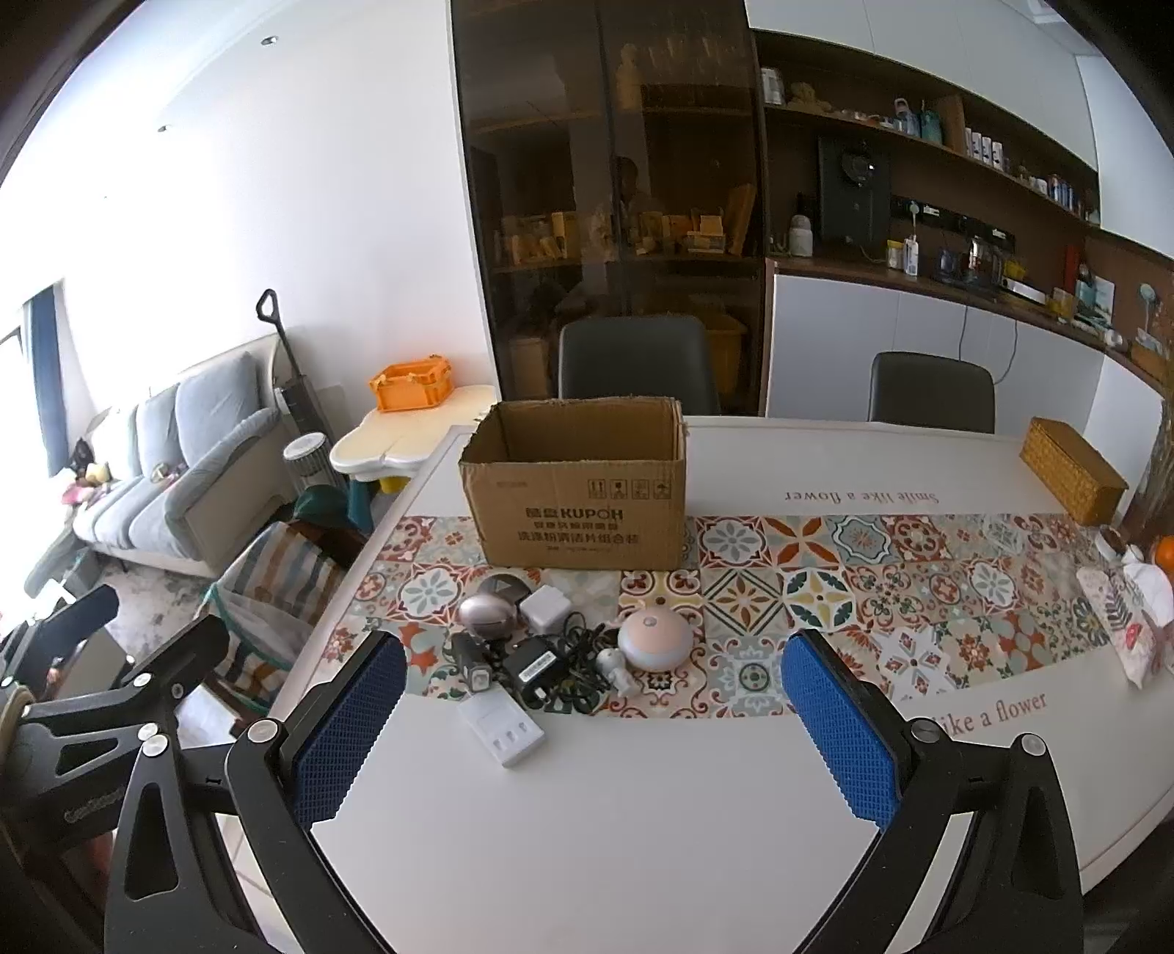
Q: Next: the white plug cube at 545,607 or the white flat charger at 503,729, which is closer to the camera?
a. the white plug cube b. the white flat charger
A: b
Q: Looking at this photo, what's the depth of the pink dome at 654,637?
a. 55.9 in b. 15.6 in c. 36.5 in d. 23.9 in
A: b
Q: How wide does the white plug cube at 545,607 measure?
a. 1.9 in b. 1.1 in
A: a
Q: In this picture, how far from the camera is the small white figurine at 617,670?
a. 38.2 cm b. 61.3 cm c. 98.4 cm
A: a
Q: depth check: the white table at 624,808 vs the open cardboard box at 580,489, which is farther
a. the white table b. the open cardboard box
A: b
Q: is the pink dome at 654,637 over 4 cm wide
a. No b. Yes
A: b
